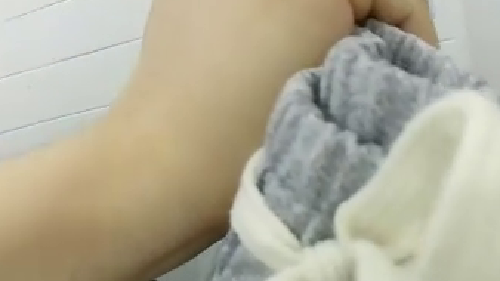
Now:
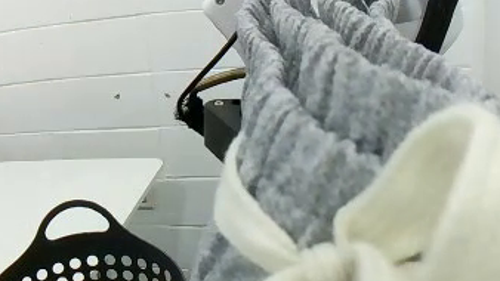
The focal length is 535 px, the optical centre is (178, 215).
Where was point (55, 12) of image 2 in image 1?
[38, 54]
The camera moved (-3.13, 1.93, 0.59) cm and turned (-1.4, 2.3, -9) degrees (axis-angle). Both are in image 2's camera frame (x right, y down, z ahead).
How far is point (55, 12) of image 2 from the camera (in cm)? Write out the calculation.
Match in image 1: (38, 54)
Lens distortion: too large to triangulate
Depth ≈ 163.1 cm
